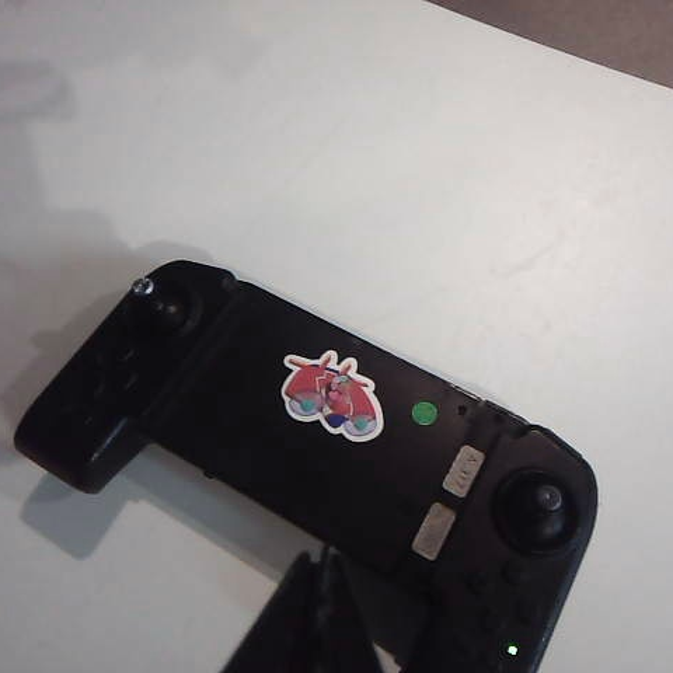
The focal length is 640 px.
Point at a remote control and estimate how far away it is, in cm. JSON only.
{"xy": [320, 436], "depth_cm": 25.4}
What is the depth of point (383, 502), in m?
0.242
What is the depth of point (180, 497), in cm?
28.0
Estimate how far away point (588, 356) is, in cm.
28.7
